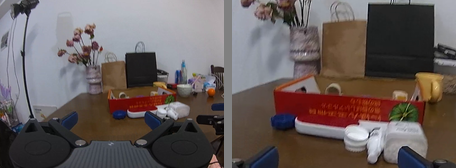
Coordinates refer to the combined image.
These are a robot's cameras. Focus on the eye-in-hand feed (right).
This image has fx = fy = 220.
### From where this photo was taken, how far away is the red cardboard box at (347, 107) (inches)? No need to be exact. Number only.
17

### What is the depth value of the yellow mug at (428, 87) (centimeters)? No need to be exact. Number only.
63

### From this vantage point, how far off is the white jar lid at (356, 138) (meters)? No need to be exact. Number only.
0.36

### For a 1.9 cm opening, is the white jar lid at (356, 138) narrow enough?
No

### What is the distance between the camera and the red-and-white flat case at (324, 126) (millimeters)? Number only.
405

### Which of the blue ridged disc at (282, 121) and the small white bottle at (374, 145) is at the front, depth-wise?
small white bottle

